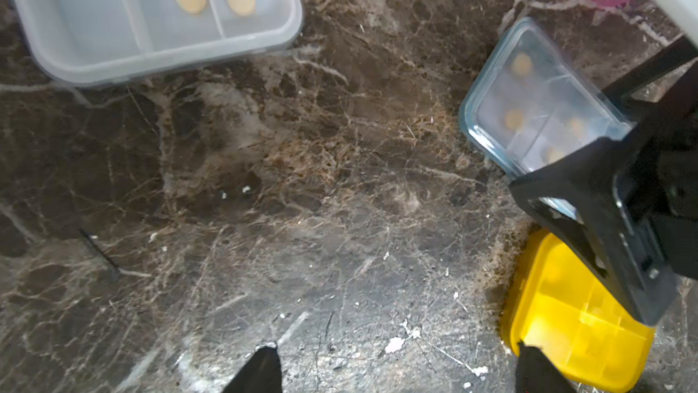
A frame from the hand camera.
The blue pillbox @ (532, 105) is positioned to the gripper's right.
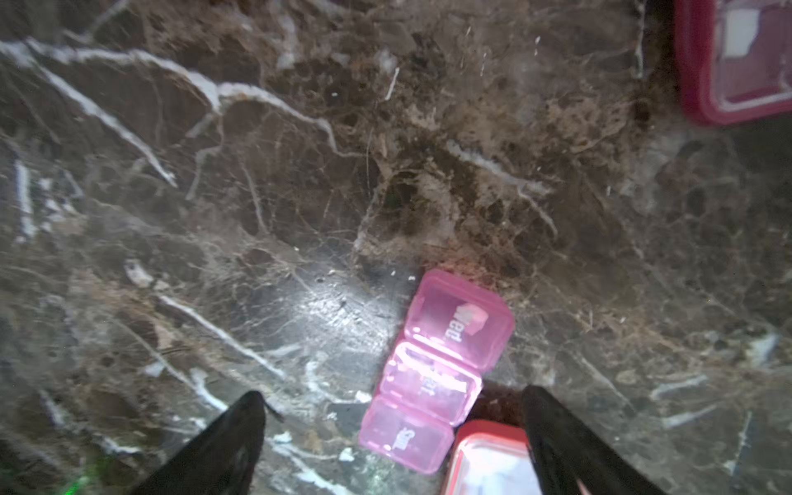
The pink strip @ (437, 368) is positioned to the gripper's right.
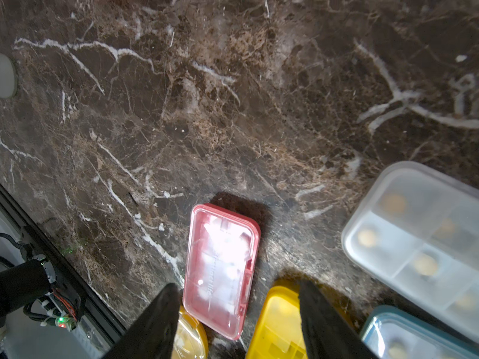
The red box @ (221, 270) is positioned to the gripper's left.
